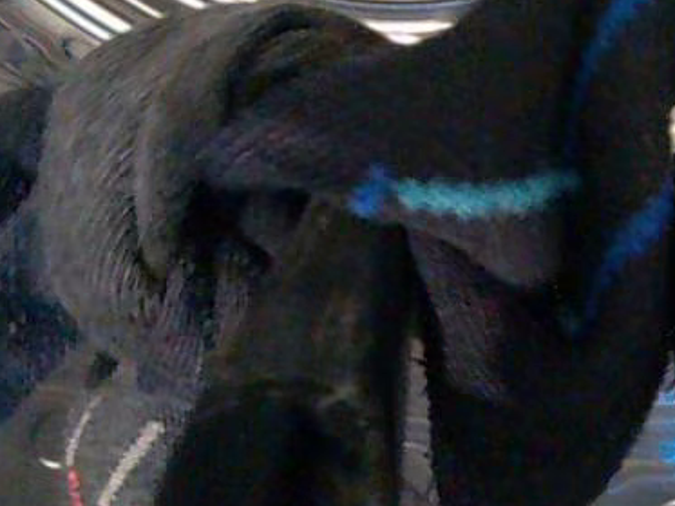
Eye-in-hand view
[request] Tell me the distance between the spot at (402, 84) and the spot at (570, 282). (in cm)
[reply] 2.6 centimeters
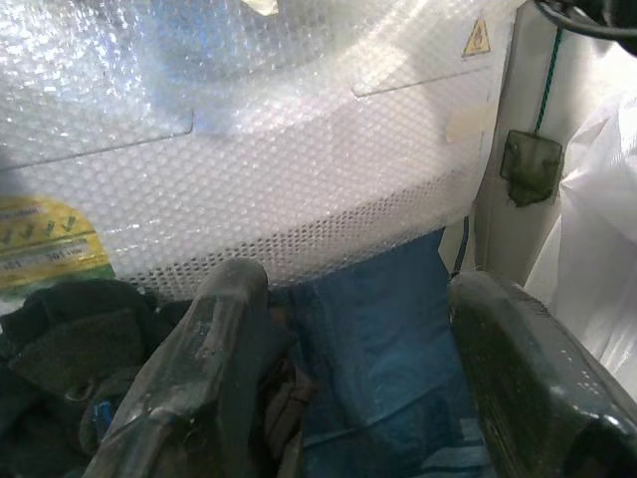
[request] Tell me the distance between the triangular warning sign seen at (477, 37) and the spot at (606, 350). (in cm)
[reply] 40.0 centimeters
